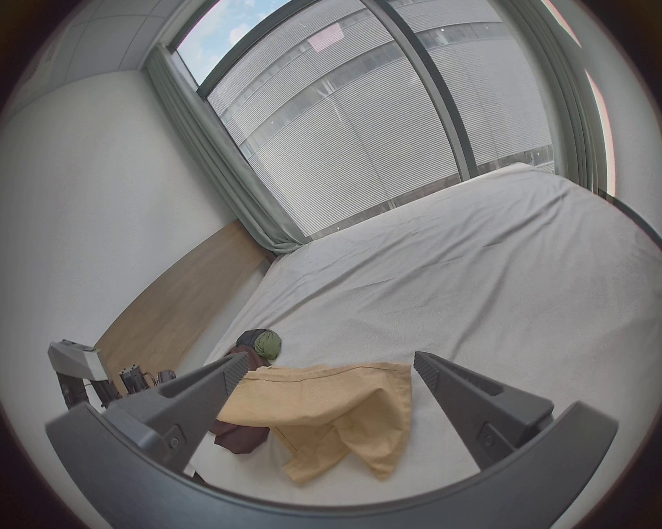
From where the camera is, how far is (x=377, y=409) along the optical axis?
0.235 metres

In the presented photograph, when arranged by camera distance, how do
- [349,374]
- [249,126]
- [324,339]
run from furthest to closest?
[249,126] → [324,339] → [349,374]

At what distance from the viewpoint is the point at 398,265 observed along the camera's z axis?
61.9cm

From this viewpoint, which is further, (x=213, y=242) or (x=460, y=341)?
(x=213, y=242)

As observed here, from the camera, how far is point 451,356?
0.292 metres

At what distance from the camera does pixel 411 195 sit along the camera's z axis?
114.1 centimetres

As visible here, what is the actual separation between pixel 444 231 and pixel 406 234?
0.171 metres

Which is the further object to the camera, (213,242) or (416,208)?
(213,242)

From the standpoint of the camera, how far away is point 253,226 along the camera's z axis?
1297 mm

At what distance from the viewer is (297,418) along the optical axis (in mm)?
227

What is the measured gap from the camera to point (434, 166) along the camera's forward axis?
999 mm

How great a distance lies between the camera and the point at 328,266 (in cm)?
90.0

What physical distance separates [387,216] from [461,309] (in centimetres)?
80.4

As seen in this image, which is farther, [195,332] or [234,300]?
[234,300]

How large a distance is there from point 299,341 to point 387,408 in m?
0.395

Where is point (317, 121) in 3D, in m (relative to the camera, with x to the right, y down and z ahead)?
(-0.094, -0.962, 1.003)

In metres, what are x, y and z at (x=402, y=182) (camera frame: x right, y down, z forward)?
(0.491, -0.564, 1.112)

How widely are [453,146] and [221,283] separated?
1744 millimetres

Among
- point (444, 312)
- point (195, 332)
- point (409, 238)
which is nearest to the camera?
point (444, 312)

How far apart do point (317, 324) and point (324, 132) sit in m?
1.184

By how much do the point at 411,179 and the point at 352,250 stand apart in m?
0.698

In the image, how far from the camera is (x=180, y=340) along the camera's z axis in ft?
2.372

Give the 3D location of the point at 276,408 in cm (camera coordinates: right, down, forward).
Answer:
(-9.2, 24.1, 24.3)
